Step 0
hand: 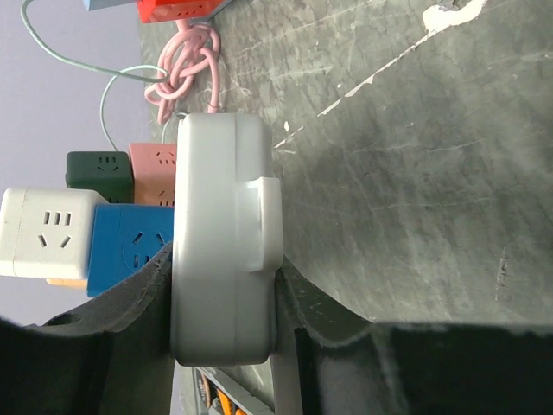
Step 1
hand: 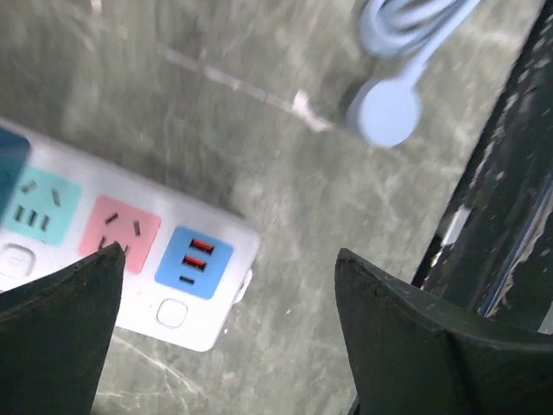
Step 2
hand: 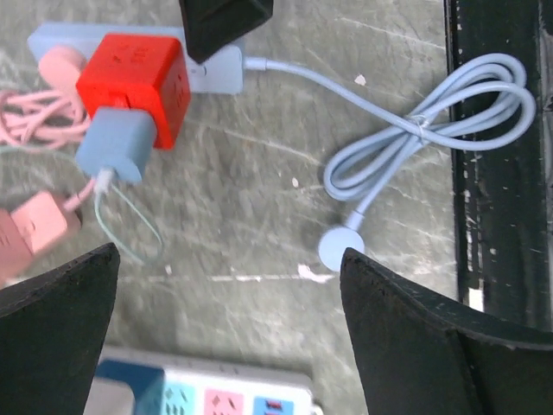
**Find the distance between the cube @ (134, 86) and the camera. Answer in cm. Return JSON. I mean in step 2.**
{"answer_cm": 23.8}

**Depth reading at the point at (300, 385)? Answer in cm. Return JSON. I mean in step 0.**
{"answer_cm": 6.4}

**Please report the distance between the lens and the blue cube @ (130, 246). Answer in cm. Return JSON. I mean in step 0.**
{"answer_cm": 21.6}

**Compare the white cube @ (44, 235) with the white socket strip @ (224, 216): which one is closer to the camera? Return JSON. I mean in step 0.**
{"answer": "white socket strip"}

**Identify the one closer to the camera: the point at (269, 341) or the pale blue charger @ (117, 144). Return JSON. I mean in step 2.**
{"answer": "pale blue charger @ (117, 144)"}

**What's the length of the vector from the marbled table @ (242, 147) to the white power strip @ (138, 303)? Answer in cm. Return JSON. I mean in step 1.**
{"answer_cm": 10.7}

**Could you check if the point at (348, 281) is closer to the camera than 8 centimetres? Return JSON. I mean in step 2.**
{"answer": false}

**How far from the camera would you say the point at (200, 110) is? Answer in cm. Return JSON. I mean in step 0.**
{"answer_cm": 43.4}

